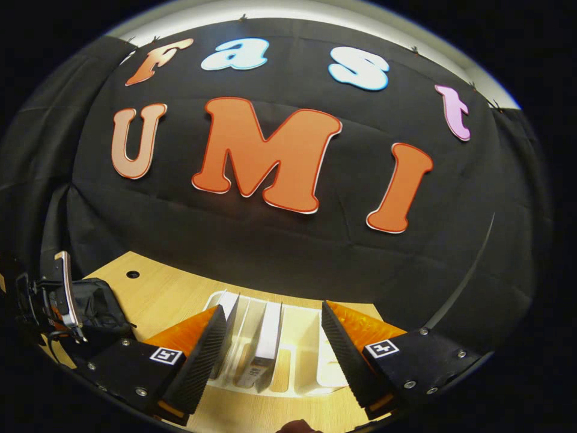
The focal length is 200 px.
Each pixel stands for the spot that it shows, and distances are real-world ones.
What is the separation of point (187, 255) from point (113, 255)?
0.516 m

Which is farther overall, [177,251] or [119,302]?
[177,251]

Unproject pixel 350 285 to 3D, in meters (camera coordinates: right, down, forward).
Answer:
(0.223, 0.271, 0.617)

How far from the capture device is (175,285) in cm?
55.2

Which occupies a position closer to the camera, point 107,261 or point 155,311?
point 155,311

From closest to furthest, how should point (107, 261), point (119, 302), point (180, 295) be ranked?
point (119, 302), point (180, 295), point (107, 261)

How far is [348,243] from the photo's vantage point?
548 mm

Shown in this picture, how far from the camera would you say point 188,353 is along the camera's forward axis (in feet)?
0.214

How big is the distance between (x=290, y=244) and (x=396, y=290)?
488 mm

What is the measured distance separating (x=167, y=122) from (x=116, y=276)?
637 millimetres

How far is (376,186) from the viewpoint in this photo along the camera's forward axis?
47.8cm

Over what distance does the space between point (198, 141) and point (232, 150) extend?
0.360 ft

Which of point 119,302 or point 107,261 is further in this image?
point 107,261

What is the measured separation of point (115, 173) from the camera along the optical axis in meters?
0.493

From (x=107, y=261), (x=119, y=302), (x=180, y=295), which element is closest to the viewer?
(x=119, y=302)

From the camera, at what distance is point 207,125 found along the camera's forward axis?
44.0 cm

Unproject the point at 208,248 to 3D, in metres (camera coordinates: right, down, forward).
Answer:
(-0.265, 0.122, 0.593)

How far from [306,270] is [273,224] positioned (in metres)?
0.210

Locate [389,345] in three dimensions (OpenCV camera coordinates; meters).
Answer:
(0.053, 0.071, 0.065)

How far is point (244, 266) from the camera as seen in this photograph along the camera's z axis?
613 mm

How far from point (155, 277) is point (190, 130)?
58.7 cm

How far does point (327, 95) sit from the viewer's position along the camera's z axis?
0.403 metres

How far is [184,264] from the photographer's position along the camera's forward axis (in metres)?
0.631
